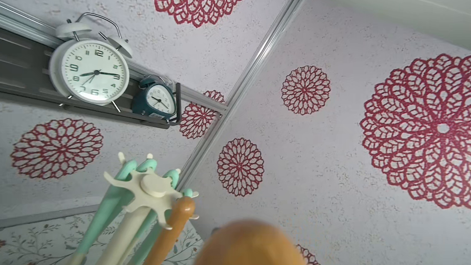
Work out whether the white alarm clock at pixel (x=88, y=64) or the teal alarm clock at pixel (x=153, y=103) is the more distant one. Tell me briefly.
Looks like the teal alarm clock.

